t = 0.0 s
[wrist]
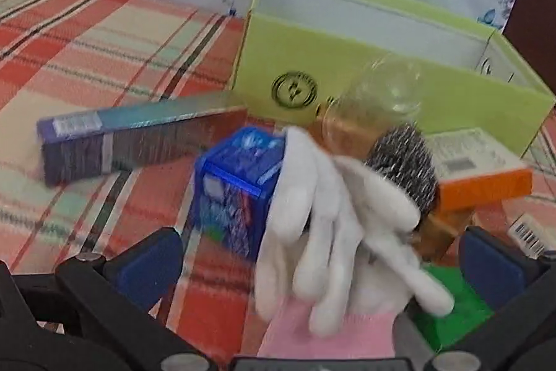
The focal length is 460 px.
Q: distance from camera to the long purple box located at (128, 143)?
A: I'd estimate 262 mm.
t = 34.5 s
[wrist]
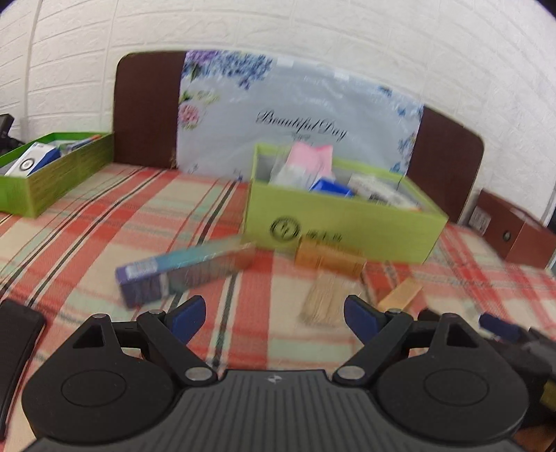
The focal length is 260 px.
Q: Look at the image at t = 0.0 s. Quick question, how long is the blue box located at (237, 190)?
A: Roughly 67 mm.
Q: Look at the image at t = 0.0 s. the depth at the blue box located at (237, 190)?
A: Estimated at 224 mm.
